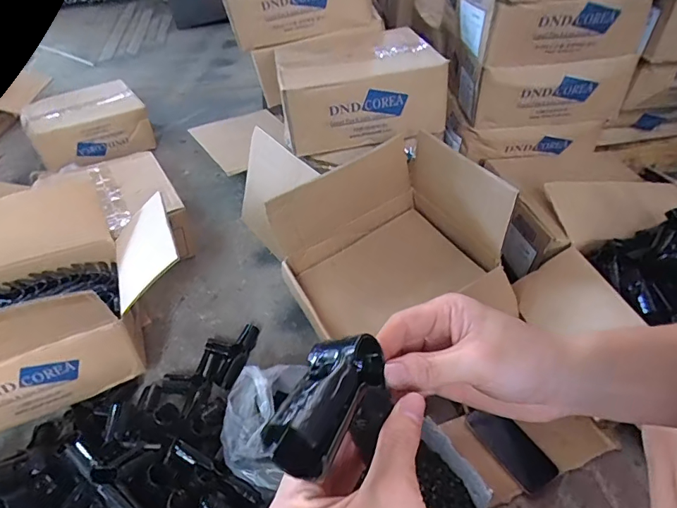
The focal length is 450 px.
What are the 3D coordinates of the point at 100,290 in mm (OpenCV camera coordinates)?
(-450, 69, 861)

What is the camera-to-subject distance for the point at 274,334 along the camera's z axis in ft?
3.071

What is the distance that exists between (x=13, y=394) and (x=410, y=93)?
861 mm

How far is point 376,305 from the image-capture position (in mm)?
908

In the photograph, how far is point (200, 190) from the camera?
54.44 inches

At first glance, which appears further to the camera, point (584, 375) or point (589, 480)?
point (589, 480)

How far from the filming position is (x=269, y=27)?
1109 millimetres

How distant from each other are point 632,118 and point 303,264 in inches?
31.31

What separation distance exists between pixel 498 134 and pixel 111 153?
1.201 meters

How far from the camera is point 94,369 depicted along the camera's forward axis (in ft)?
2.514

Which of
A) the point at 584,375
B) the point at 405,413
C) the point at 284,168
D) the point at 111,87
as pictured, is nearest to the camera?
the point at 405,413

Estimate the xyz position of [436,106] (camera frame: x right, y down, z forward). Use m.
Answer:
(0.199, -0.299, 0.926)

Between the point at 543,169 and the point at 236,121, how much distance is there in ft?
2.971

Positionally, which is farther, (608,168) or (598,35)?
(608,168)

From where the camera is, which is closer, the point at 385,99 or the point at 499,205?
the point at 499,205

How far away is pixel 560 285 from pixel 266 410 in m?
0.516

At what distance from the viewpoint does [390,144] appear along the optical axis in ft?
2.973

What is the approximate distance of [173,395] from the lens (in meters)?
0.815

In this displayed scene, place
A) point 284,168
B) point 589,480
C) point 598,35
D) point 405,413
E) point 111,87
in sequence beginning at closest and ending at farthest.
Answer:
1. point 405,413
2. point 589,480
3. point 598,35
4. point 284,168
5. point 111,87

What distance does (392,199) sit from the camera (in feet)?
3.093

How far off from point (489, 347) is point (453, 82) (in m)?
0.981

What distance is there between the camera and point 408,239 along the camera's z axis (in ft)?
3.027

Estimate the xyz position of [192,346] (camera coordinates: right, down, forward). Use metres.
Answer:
(-0.290, 0.185, 0.907)
